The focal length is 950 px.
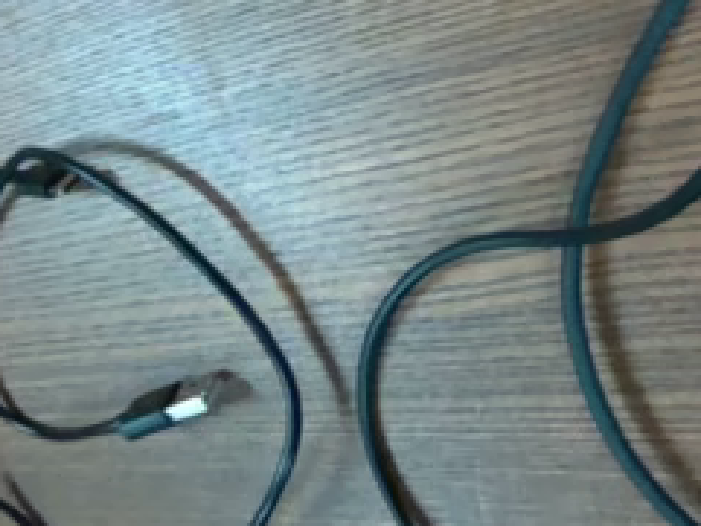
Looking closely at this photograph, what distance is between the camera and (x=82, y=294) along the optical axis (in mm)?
267

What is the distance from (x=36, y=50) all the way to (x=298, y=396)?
0.397 ft

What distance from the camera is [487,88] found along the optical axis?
202 mm

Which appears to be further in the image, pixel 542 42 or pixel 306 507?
pixel 306 507

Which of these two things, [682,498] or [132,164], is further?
[132,164]

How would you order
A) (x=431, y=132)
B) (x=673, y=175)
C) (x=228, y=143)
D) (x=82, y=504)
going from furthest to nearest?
(x=82, y=504), (x=228, y=143), (x=431, y=132), (x=673, y=175)

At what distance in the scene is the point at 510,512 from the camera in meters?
0.219

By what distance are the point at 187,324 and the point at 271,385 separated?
0.029 metres

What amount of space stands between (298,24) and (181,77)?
3.6 centimetres

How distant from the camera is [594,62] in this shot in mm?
190

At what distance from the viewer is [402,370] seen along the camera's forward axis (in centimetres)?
22.4

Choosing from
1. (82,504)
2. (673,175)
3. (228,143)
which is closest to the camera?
(673,175)

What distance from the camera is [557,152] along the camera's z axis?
19.8cm

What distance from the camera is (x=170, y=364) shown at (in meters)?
0.257

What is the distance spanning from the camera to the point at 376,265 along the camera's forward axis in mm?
222

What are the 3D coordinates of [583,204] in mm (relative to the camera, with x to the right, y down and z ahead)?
(47, -12, 195)

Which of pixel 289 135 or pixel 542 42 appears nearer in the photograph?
pixel 542 42

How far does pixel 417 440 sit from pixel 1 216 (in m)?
0.141

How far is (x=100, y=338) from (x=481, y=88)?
0.132 m

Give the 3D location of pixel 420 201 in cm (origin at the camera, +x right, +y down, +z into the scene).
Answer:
(1.5, -1.4, 21.3)

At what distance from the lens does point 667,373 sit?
0.646ft

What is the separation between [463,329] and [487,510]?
4.2 centimetres

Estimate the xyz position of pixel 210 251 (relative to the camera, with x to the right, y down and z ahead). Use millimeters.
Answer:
(-36, -3, 243)
